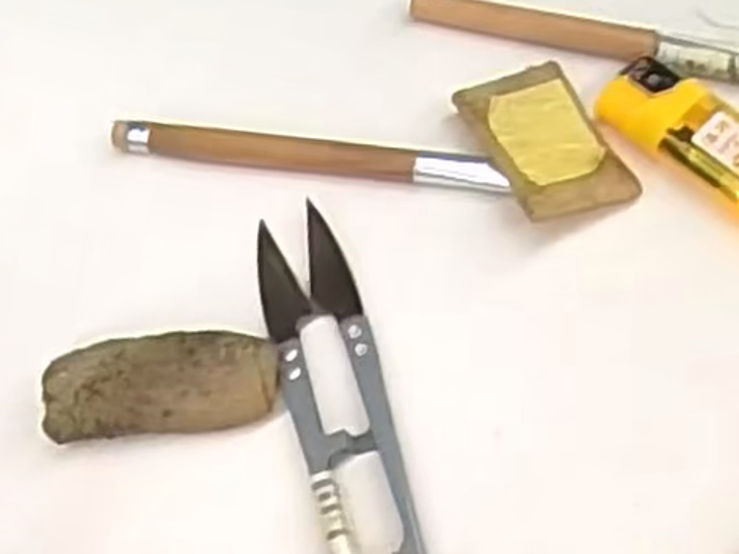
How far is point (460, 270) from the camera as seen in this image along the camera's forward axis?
26.2 centimetres

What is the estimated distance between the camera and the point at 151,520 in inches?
9.67

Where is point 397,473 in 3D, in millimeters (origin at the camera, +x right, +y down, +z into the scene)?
(7, 43, 238)

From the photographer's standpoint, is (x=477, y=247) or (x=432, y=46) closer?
(x=477, y=247)

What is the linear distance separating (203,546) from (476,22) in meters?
0.154

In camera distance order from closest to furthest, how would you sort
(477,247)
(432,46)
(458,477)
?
(458,477), (477,247), (432,46)

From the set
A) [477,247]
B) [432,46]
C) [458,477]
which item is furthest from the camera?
[432,46]

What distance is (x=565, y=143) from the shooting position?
0.264 m

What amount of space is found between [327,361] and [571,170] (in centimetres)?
7.5

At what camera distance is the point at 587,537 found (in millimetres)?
230

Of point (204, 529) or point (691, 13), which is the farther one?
point (691, 13)

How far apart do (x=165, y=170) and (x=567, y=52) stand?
110 millimetres

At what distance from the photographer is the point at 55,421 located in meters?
0.251

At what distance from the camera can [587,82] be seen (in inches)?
11.13

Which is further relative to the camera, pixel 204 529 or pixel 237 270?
pixel 237 270

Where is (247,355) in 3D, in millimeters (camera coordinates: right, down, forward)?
(-27, 18, 246)

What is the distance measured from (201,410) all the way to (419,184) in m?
0.078

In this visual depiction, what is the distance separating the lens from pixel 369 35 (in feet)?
0.989

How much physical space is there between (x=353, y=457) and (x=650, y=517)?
0.067m

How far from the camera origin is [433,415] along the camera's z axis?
24.6 cm

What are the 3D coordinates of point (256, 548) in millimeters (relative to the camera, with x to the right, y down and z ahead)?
(-24, 59, 237)

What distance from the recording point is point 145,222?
28.2 cm

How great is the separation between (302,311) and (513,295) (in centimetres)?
5.1
